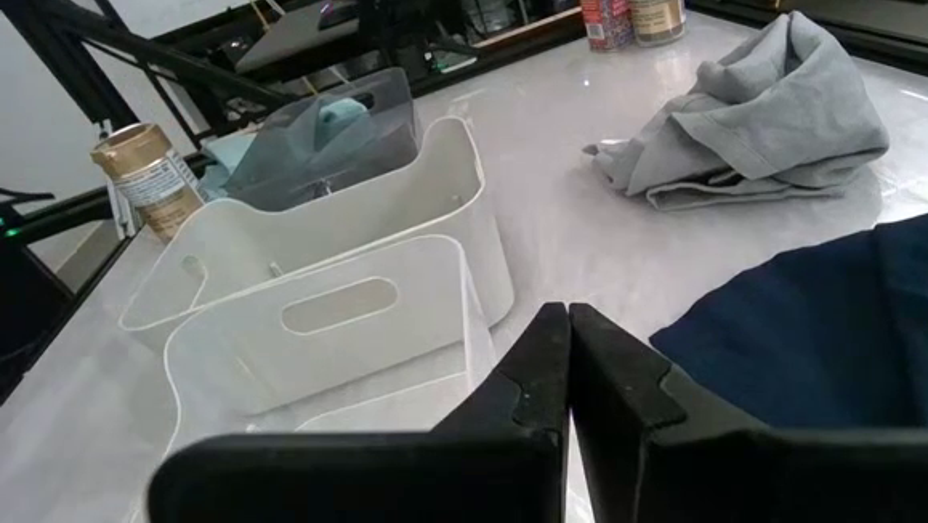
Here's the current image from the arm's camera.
Q: Poking the light grey cloth at pixel (771,135) so it moves away from the image's vertical centre line: right or left side?
A: left
Q: If x were measured leftward from the right edge, which of the navy cloth at pixel (863,336) and the image centre would have the higher x, the object or the centre?
A: the centre
Q: After mirroring the image top-to-bottom, is the navy cloth at pixel (863,336) on the right or left side?
A: right
